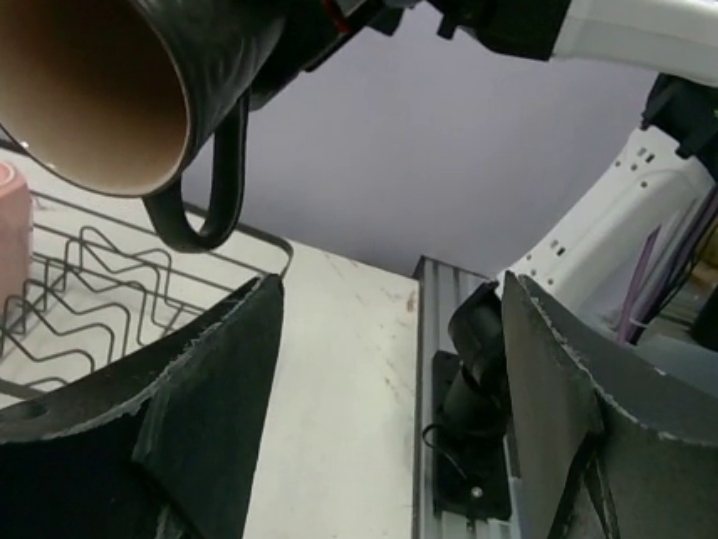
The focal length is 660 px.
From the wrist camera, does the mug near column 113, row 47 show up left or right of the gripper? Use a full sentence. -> From the hand's current position, the mug near column 113, row 47 is to the left.
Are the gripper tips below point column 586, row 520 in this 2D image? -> No.
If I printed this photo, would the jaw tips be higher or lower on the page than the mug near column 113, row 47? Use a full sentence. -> The jaw tips are lower in the photo.
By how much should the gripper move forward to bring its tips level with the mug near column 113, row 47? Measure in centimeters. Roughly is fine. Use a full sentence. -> Only counting the approach direction, the mug near column 113, row 47 is forward of the fingertip plane by 10 cm.
